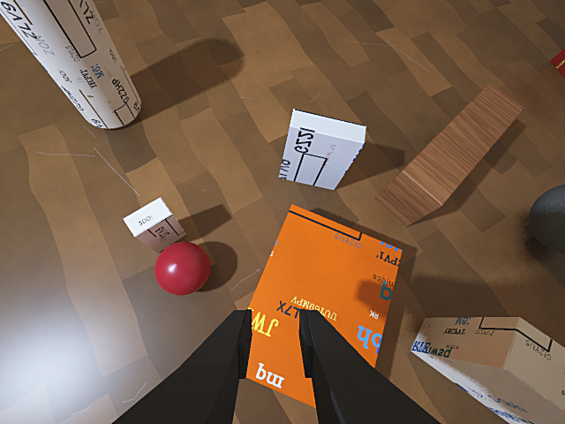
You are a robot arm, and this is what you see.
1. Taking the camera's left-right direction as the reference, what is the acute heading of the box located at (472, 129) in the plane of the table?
About 45 deg.
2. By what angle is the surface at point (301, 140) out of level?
About 90 deg.
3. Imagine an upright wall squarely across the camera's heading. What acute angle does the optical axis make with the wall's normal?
About 68 deg.
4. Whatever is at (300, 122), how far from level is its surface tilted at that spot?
About 1 deg.
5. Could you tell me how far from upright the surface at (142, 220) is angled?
About 90 deg.
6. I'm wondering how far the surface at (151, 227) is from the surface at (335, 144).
About 14 cm.
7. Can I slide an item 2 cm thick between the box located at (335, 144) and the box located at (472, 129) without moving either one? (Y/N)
Y.
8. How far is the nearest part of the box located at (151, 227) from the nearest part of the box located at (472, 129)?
About 18 cm.
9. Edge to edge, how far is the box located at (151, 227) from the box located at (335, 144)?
About 10 cm.
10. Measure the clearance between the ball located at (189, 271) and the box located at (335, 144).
About 10 cm.
